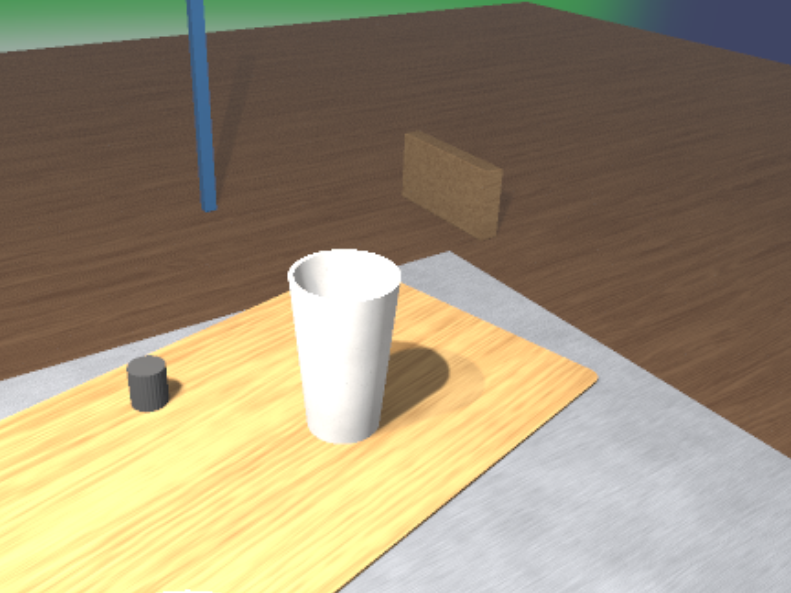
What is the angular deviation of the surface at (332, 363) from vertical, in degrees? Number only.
6
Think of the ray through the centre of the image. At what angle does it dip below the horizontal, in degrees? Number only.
29
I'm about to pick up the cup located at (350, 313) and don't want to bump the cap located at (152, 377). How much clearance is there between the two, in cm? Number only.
9.4
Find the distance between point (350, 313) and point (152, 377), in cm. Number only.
15.7
